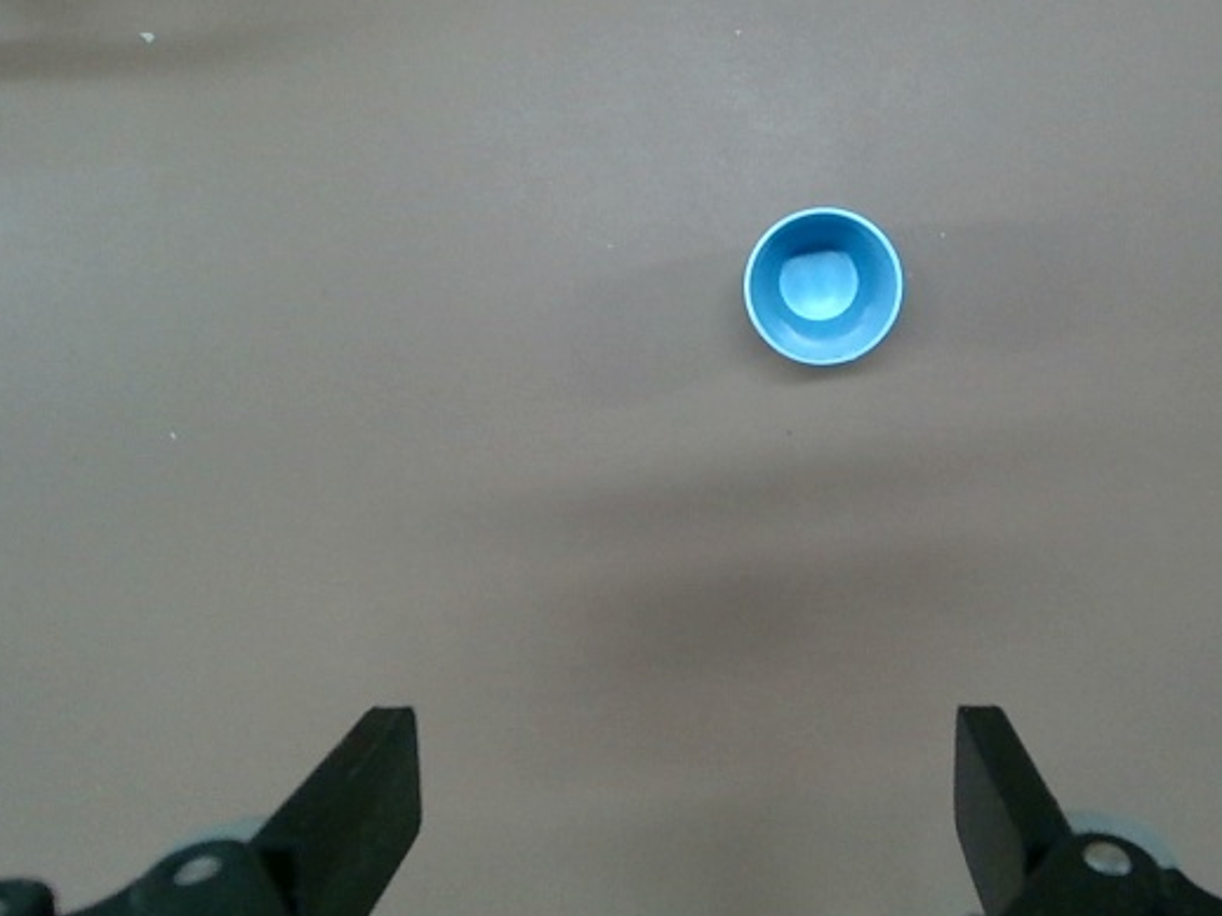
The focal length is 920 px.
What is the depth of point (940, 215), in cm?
55.8
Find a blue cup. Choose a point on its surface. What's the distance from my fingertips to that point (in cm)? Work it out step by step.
Where the fingertips would meet: at (689, 727), depth ≈ 16.4 cm
Blue cup: at (825, 283), depth ≈ 56.7 cm
Forward = object depth - fingertip depth = 56.7 - 16.4 = 40.3 cm
Right of the fingertips ≈ 5.9 cm
Down from the fingertips ≈ -12.3 cm
Straight-line distance = sqrt(forward^2 + right^2 + down^2) = sqrt(40.3^2 + 5.9^2 + (-12.3)^2) = 42.5 cm
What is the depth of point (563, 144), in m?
0.557
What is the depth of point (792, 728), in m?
0.606
